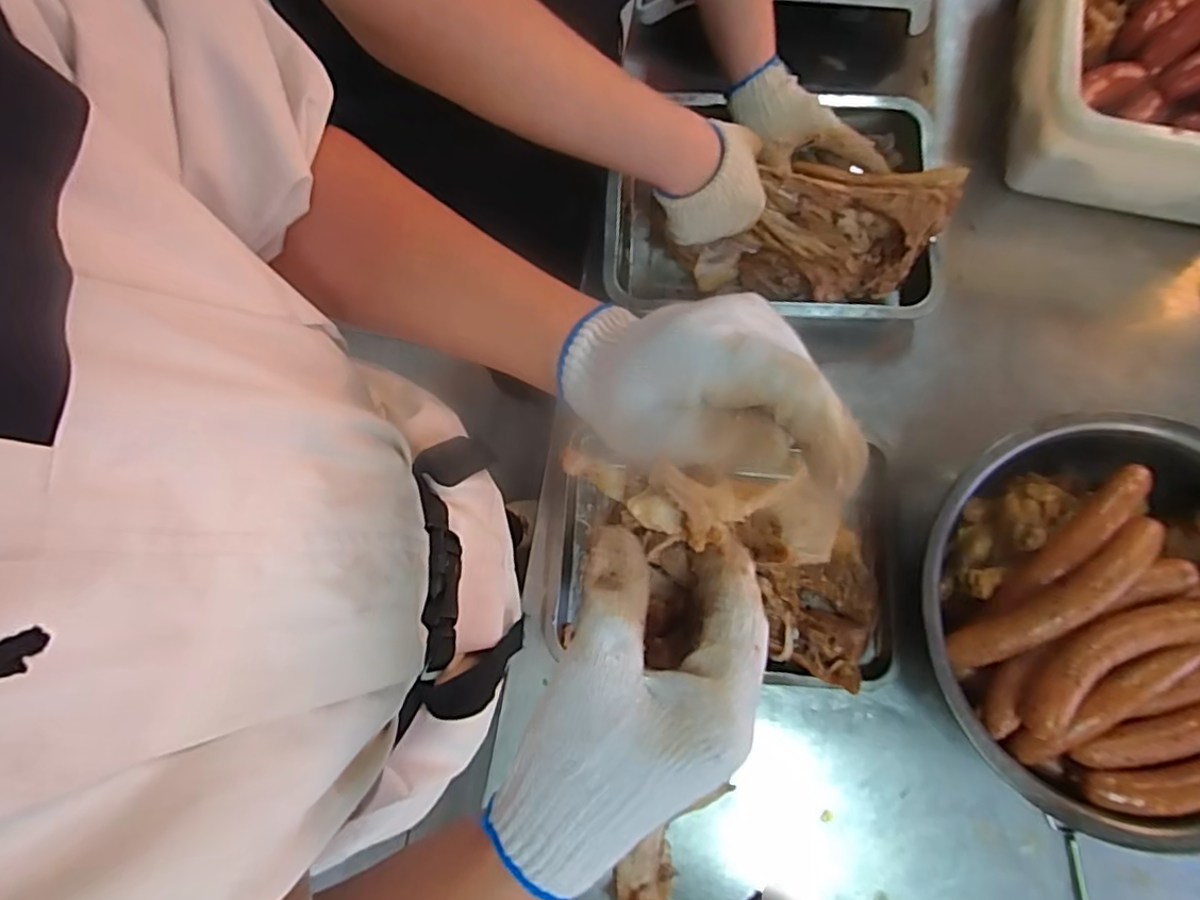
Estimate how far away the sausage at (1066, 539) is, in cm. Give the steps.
Opposite edges: (994, 615), (1149, 470)
Real span ≈ 18.2 cm
Apparent span = √((1149 - 994)² + (615 - 470)²) = 212 px
Focal length ≈ 620 px
Distance = focal length · real span / apparent span = 620 · 18.2 / 212 = 53.2 cm
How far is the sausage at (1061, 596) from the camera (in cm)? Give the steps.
Opposite edges: (953, 669), (1163, 535)
Real span ≈ 20.9 cm
Apparent span = √((1163 - 953)² + (669 - 535)²) = 249 px
Distance = focal length · real span / apparent span = 620 · 20.9 / 249 = 52.0 cm
